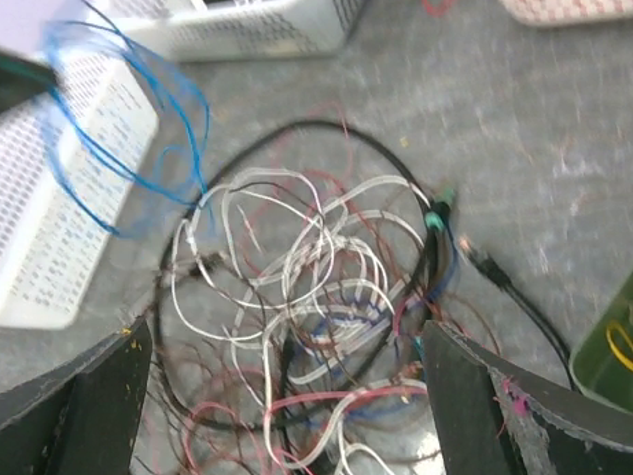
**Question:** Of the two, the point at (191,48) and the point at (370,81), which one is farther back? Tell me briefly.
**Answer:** The point at (191,48) is more distant.

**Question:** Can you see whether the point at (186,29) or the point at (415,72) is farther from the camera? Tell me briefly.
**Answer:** Probably the point at (186,29).

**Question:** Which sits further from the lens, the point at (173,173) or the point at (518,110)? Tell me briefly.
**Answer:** The point at (173,173) is farther.

